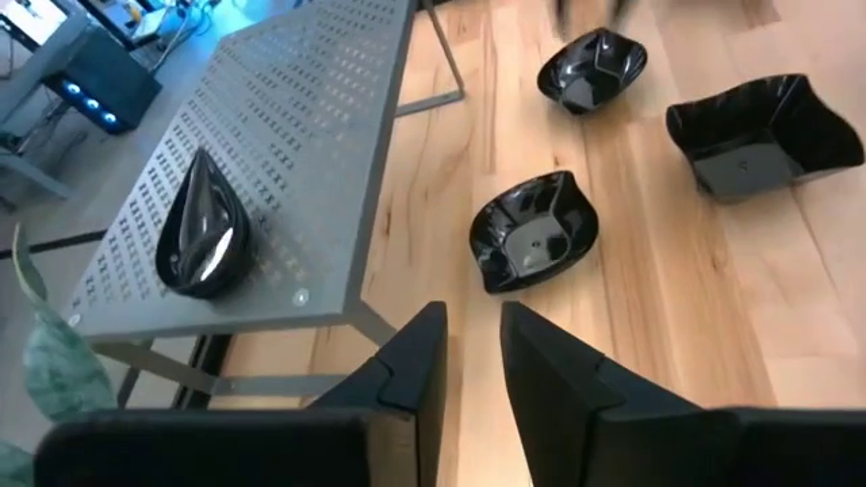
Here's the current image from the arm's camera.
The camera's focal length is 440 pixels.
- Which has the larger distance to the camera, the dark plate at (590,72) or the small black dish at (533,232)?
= dark plate
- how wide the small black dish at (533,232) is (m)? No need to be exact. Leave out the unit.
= 0.09
